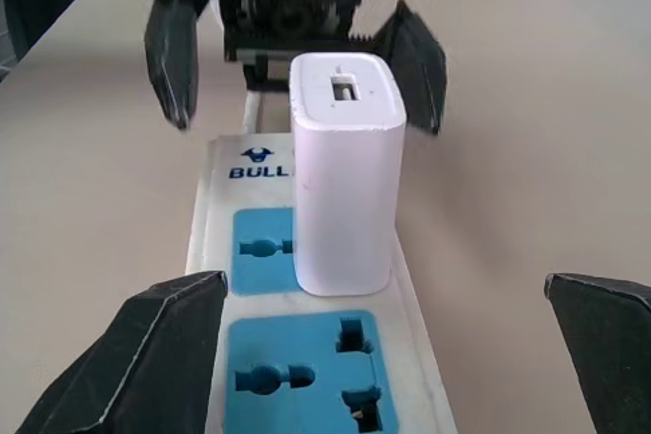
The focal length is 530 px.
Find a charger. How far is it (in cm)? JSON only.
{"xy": [346, 168], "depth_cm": 11.6}
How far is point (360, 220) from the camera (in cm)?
12.3
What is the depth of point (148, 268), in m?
0.192
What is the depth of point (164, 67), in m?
0.159
